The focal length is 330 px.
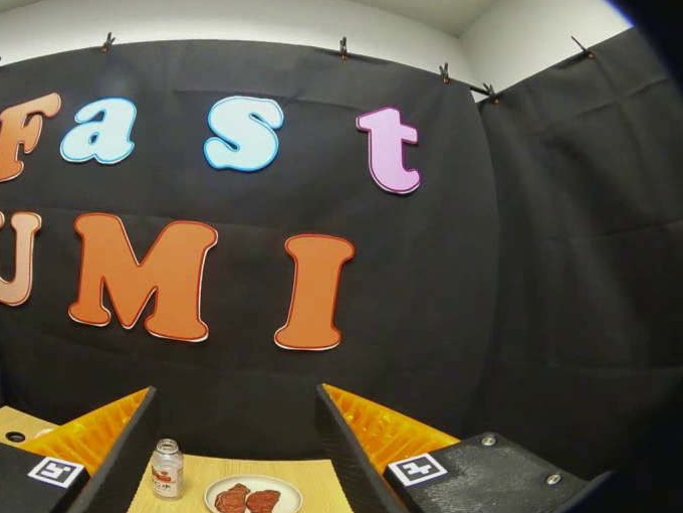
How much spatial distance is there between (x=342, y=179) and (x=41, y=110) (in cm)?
88.5

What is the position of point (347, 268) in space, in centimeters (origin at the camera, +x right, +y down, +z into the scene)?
(1.4, 3.1, 75.9)

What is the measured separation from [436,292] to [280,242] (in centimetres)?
43.2

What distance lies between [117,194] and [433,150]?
85.5 cm

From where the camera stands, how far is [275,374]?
2.301 feet

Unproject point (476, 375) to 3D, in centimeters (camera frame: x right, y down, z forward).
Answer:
(44.2, 39.4, 86.0)

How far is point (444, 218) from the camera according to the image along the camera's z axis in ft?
2.788

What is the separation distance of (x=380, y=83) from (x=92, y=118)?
32.75 inches

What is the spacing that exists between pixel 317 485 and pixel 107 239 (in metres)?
0.818

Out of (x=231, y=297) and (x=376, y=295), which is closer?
(x=231, y=297)

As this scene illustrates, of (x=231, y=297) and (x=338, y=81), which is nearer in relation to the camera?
(x=231, y=297)

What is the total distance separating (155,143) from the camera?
0.631m

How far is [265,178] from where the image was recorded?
71.0 centimetres

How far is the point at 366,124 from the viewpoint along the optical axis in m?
0.804

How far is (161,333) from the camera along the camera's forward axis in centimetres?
62.3

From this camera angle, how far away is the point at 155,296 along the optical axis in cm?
62.2

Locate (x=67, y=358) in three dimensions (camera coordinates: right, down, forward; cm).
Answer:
(-64.5, 30.9, 54.3)

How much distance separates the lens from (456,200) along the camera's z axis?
2.851 feet

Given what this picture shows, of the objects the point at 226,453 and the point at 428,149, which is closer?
the point at 226,453

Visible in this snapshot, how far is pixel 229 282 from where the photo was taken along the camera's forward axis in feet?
2.216

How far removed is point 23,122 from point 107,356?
0.810 metres
